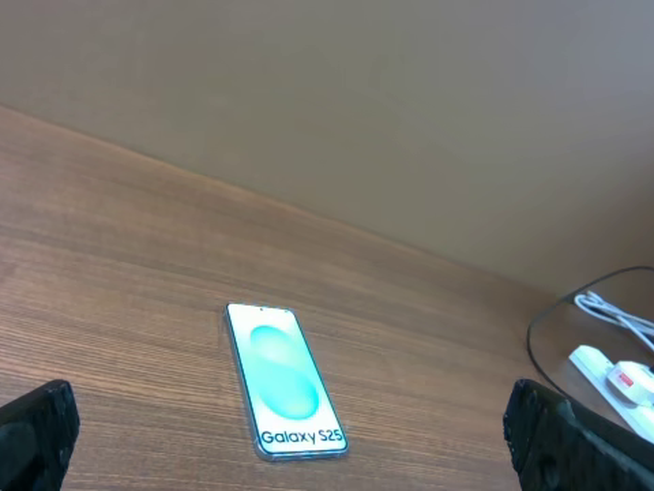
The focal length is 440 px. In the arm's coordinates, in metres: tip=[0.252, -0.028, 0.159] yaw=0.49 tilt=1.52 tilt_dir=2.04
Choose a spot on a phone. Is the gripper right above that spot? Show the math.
Phone: pixel (299, 431)
Going straight down, the gripper lands: below the image
Offset right in the image: about 0.081 m
Offset up in the image: about 0.141 m
Image right, in the arm's axes = (cos(yaw), sin(yaw)) = (cos(0.49), sin(0.49)) = (0.882, 0.471)
Image up, in the arm's axes = (-sin(yaw), cos(yaw)) = (-0.471, 0.882)
Move = offset right * image right + offset up * image up = 0.081 * (0.882, 0.471) + 0.141 * (-0.471, 0.882) = (0.005, 0.163) m
Target = tip + move = (0.252, -0.028) + (0.005, 0.163) = (0.257, 0.135) m
Distance to move = sqrt(0.005^2 + 0.163^2) = 0.163 m
Lined up (within 0.02 m)? 0.163 >= 0.02, so no
